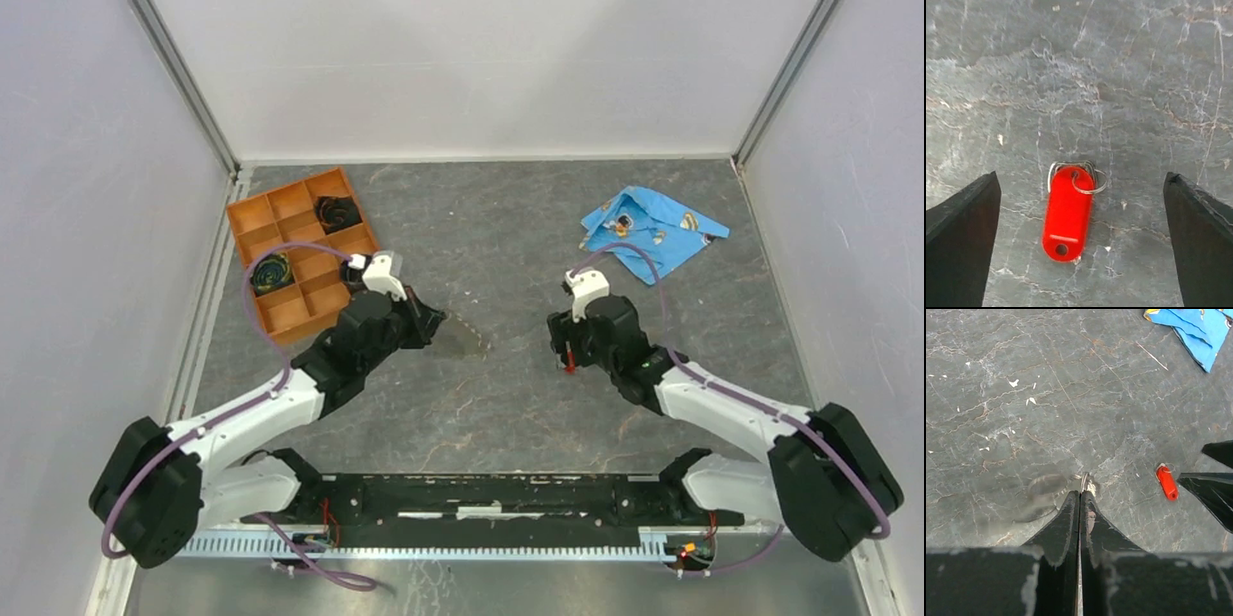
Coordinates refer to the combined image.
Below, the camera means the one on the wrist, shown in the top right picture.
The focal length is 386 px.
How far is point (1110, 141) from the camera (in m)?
0.201
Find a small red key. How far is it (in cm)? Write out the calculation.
Location: (1068, 212)
Opposite edges: (1068, 262), (1079, 162)
Apparent span = sqrt((1079 - 1068)^2 + (262 - 162)^2) = 101 px
Physical span ≈ 5.1 cm
Depth = focal length * physical span / apparent span = 386 * 5.1 / 101 = 19.5 cm
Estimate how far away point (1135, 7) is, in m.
0.203
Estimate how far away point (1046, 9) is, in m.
0.203
